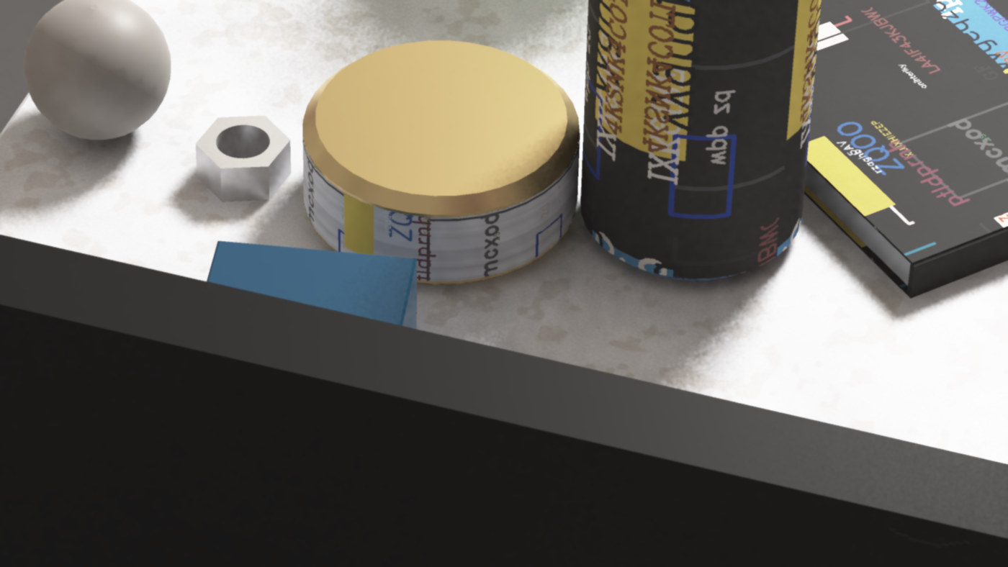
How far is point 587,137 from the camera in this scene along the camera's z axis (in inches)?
45.32

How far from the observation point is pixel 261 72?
4.056 ft

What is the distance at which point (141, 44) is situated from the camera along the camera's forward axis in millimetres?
1183

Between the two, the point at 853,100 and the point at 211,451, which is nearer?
the point at 211,451

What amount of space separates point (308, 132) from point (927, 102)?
0.656 ft

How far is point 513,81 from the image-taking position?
1177 millimetres

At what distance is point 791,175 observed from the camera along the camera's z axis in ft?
3.756

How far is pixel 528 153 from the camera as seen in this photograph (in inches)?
45.29

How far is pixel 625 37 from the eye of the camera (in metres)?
1.105

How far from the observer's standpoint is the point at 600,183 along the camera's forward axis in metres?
1.149

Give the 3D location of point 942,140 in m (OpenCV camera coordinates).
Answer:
(0.137, -0.045, 1.193)

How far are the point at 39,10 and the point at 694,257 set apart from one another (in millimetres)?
1747

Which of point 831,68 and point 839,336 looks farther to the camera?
point 831,68

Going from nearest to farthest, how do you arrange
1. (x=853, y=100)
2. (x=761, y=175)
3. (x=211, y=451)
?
(x=211, y=451), (x=761, y=175), (x=853, y=100)

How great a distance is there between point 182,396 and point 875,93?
0.495 m

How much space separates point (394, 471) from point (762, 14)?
37.0 centimetres

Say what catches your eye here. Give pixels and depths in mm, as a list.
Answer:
- ball [97, 67]: 1176 mm
- nut [243, 158]: 1180 mm

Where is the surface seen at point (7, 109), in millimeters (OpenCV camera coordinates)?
(-357, -125, 2744)
